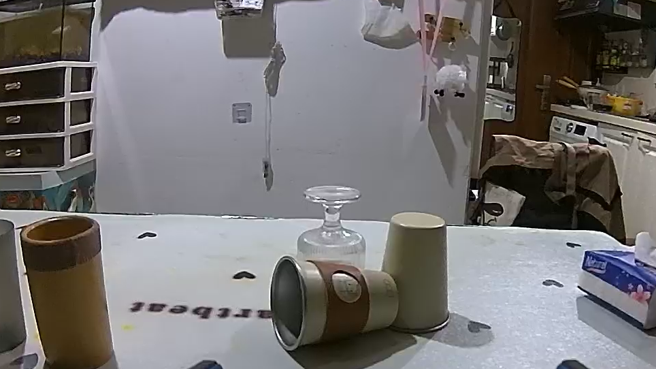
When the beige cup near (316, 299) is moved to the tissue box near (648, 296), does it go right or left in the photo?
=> Right.
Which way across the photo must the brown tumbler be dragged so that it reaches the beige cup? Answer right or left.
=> Right.
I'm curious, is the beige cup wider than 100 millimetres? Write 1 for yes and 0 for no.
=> 0
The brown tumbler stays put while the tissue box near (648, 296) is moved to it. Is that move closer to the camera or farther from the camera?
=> Closer.
